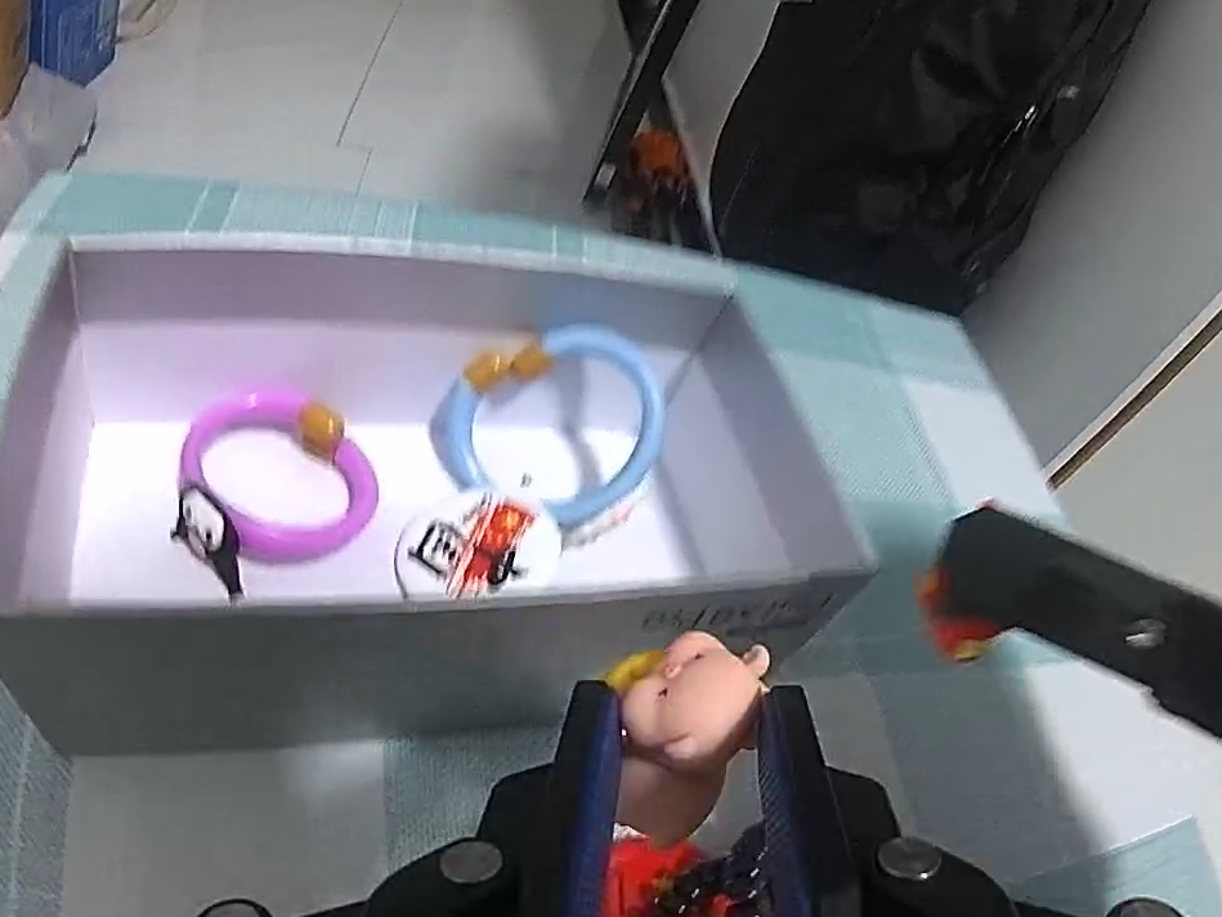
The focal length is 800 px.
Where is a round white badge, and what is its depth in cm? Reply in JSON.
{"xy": [480, 542], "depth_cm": 19.6}
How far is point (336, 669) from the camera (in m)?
0.131
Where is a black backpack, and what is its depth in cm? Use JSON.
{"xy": [903, 119], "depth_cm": 44.4}
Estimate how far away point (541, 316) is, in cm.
20.4
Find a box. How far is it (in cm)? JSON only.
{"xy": [108, 630], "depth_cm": 10.0}
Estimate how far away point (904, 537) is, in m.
0.283
